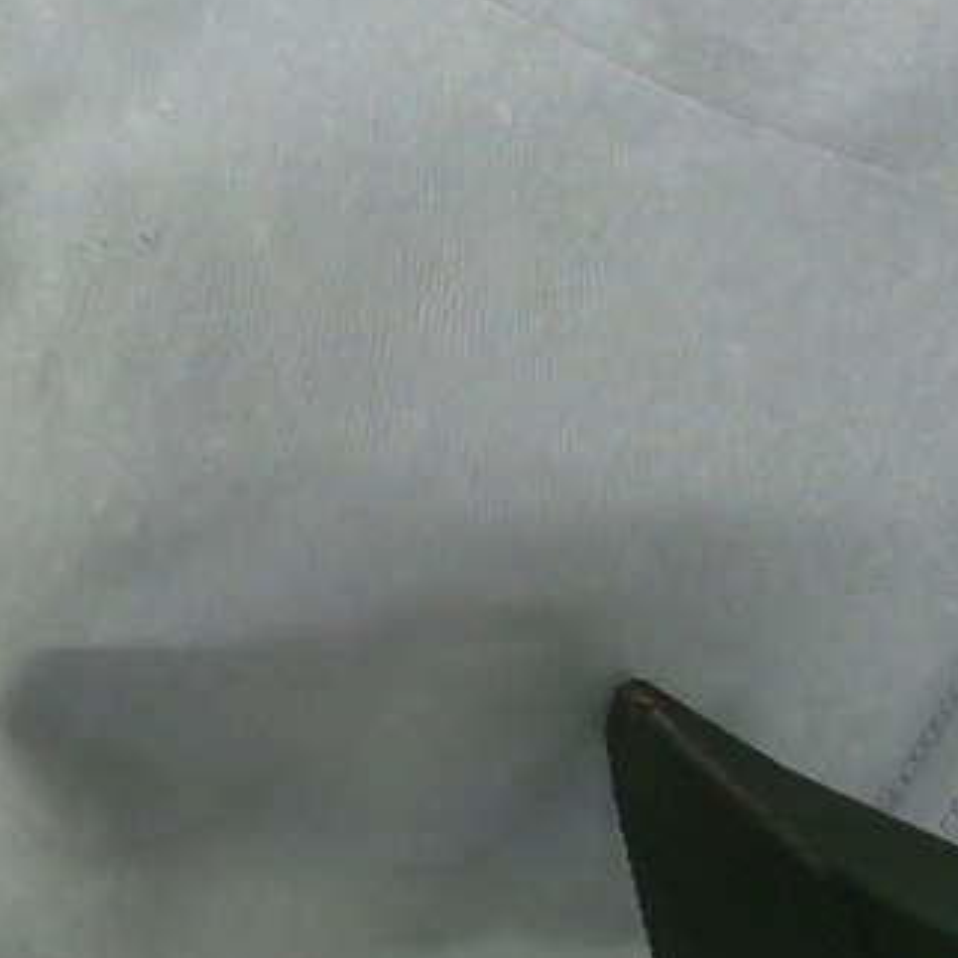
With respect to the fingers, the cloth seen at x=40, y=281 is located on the left.
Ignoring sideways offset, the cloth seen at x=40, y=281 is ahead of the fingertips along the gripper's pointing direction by 5.3 cm.
